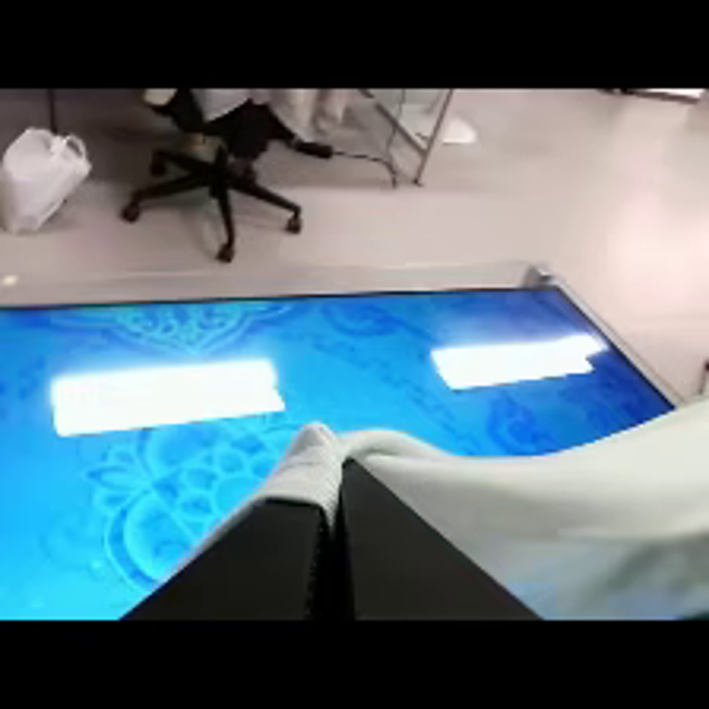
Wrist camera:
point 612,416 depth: 4.1 ft.
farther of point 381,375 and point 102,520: Point 381,375.
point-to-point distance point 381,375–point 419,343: 0.4 ft.
